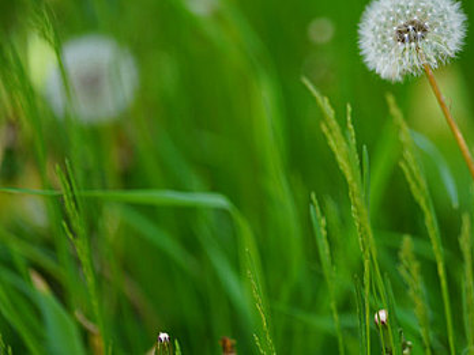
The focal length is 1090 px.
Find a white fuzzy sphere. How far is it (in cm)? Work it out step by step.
Location: (410, 30)
Edges: (361, 53), (459, 7)
Apparent span = √((459 - 361)² + (53 - 7)²) = 108 px
True span ≈ 4.6 cm
Distance from the camera = focal length · true span / apparent span = 1090 · 4.6 / 108 = 46.4 cm
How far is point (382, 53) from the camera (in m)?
0.464
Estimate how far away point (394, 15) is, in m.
0.465
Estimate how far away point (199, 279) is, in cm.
61.7
